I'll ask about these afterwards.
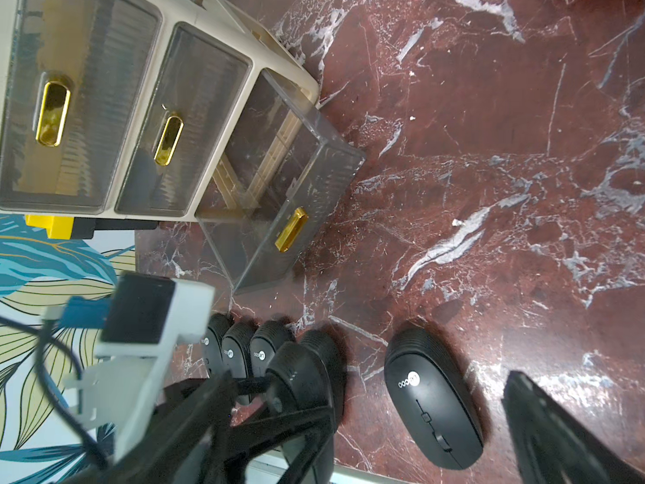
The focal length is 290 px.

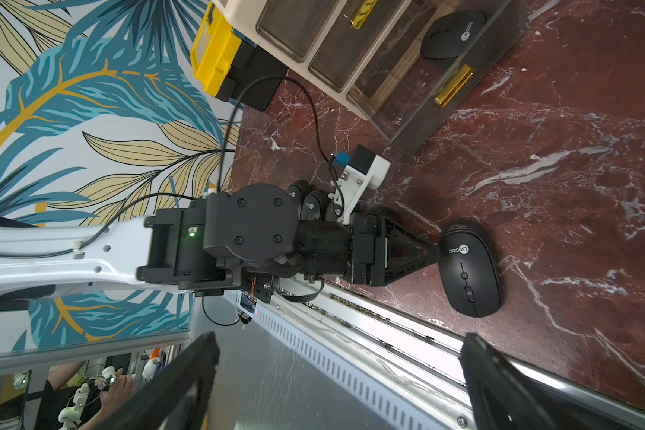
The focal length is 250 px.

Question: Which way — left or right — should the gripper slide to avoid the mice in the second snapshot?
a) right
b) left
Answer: b

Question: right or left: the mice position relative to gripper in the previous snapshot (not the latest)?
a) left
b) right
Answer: b

